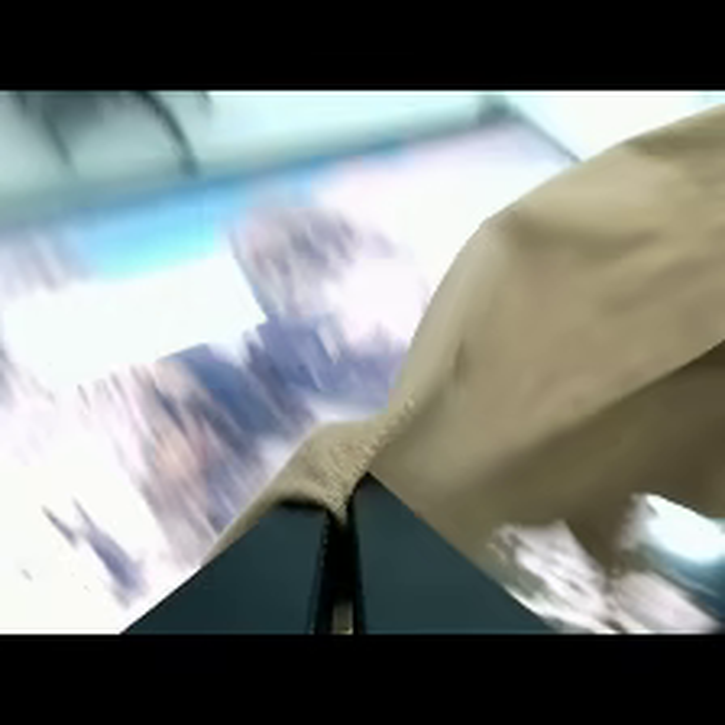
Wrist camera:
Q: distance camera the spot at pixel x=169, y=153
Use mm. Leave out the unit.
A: 1142
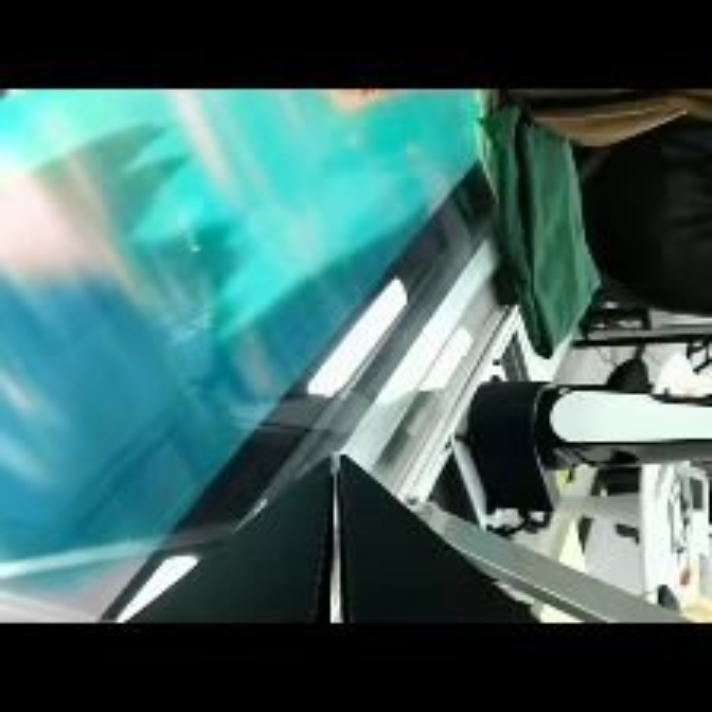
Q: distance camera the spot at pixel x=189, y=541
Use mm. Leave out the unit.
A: 503
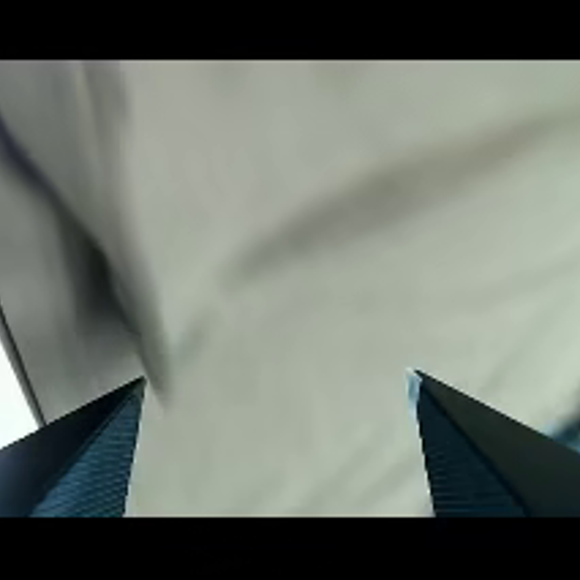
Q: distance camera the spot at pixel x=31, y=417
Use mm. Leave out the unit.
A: 210
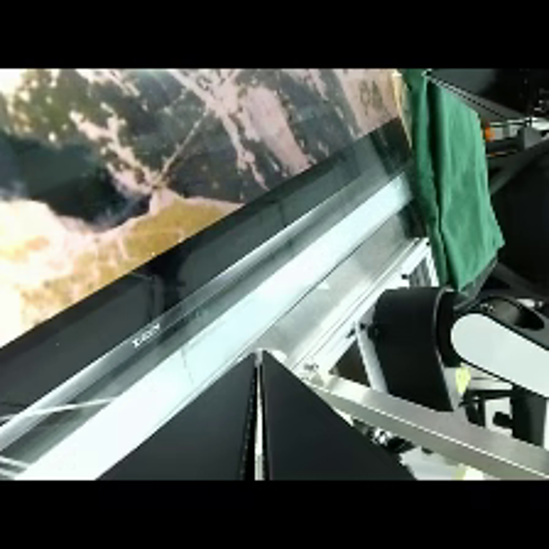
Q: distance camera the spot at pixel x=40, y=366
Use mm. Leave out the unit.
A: 367
